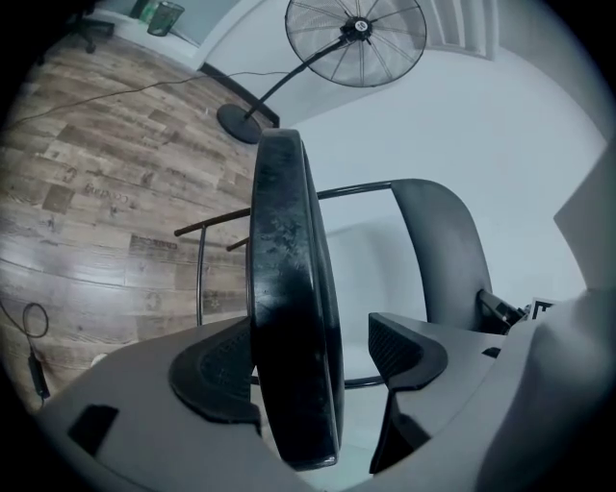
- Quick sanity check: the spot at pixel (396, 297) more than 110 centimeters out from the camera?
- No
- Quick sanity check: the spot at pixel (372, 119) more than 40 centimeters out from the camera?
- Yes
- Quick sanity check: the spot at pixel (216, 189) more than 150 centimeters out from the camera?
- No
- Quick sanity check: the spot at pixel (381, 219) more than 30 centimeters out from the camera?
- Yes
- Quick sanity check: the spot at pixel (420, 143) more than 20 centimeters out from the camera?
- Yes
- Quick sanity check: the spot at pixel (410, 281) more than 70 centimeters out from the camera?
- No
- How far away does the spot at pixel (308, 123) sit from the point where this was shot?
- 92 centimeters
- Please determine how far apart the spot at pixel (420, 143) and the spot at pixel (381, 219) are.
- 40 centimeters
